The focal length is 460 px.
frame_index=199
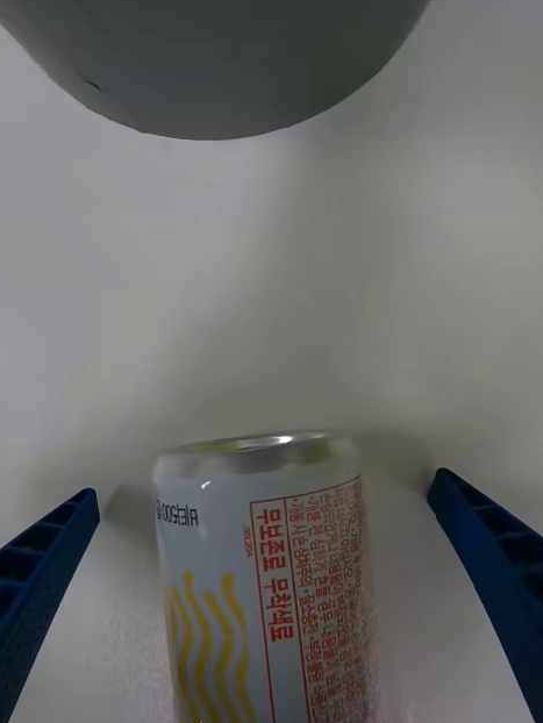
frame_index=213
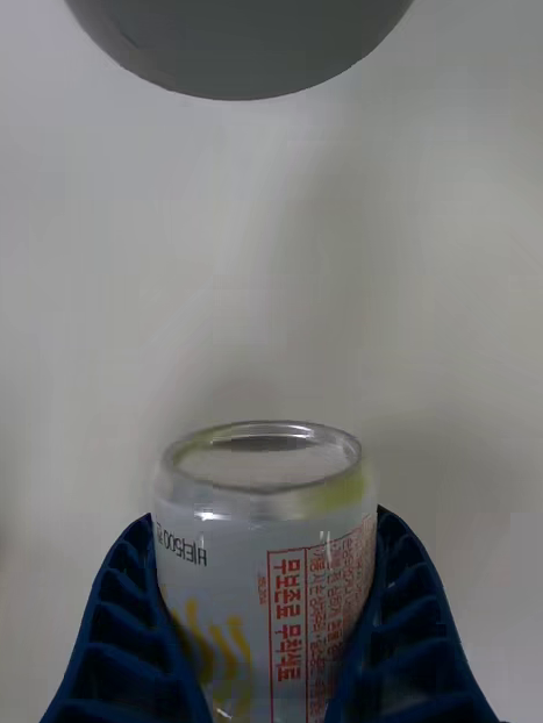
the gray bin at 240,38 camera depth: 6.0 inches.
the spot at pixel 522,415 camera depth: 6.6 inches.
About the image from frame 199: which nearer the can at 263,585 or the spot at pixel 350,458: The can at 263,585.
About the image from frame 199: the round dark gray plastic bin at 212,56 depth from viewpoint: 4.6 inches.
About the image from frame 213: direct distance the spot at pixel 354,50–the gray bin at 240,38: 1.9 inches.
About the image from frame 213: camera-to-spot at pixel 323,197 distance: 7.0 inches.
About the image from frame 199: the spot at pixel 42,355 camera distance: 5.9 inches.
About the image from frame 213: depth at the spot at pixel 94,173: 7.1 inches.
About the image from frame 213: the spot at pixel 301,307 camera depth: 6.8 inches.
